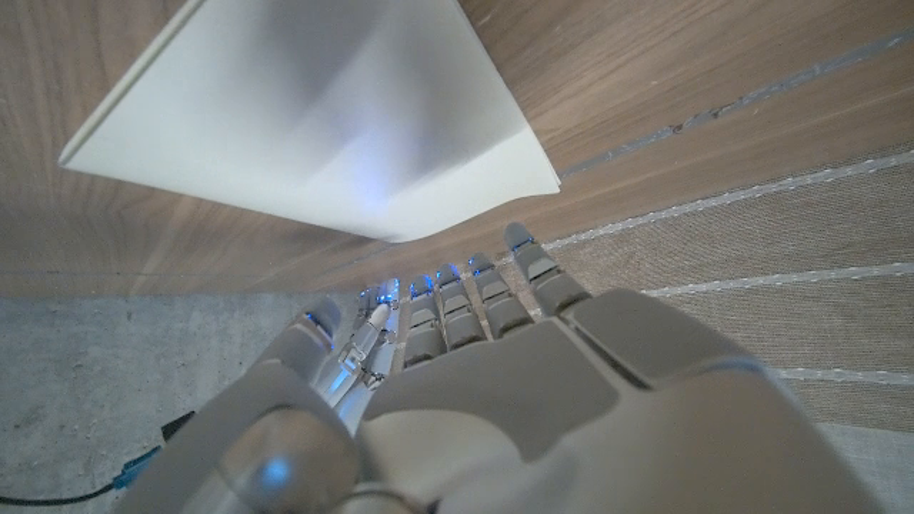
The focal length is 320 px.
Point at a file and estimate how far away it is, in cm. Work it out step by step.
Location: (307, 109)
Endpoints: (87, 121), (526, 121)
Size in the image = 526 - 87 = 439 px
Actual size: about 24.5 cm
Distance from the camera = focal length * actual size / size in the image = 320 * 24.5 / 439 = 17.9 cm
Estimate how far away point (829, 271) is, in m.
0.374
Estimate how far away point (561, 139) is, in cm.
24.3
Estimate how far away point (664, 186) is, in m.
0.381
